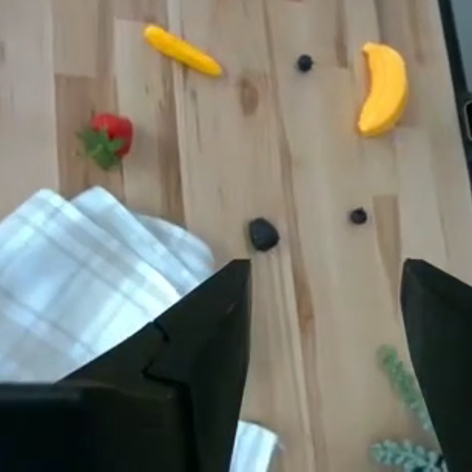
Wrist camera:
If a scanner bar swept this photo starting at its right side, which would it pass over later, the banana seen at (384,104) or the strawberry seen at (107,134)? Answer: The strawberry.
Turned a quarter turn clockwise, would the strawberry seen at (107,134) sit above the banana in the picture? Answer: Yes.
